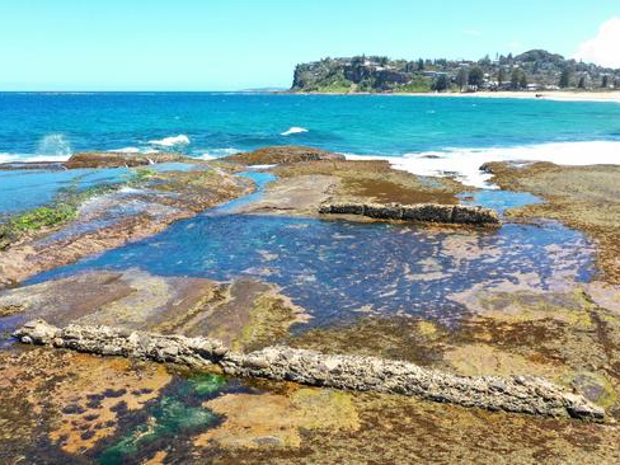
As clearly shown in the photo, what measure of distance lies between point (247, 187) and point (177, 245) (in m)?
14.1

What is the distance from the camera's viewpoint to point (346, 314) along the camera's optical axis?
1558 cm

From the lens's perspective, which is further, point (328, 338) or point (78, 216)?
point (78, 216)

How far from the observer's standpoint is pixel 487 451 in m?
9.20

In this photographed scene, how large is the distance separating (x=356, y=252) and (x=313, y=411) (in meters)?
11.9

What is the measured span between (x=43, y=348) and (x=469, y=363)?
35.9 ft

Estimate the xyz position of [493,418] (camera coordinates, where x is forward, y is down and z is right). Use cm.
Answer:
(1037, 370, 363)

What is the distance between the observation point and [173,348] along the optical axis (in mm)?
12445

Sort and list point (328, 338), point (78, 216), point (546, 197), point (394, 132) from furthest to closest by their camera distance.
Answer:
1. point (394, 132)
2. point (546, 197)
3. point (78, 216)
4. point (328, 338)

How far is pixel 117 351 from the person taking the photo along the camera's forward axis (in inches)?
501

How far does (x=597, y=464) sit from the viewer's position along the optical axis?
8.94m

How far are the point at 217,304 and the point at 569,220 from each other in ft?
62.7

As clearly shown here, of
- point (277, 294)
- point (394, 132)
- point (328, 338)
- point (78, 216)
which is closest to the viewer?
point (328, 338)

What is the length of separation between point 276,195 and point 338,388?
23.2 m

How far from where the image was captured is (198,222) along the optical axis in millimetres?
27090

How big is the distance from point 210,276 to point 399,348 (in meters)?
8.27

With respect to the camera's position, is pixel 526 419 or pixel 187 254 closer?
pixel 526 419

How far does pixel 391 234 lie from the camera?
80.2 ft

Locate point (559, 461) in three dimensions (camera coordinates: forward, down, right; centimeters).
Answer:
(899, 392, 425)

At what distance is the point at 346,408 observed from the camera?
1057 centimetres

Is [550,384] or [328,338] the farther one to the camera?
[328,338]

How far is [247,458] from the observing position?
884 centimetres

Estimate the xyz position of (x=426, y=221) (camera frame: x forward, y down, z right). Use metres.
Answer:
(26.42, -0.55, 5.91)
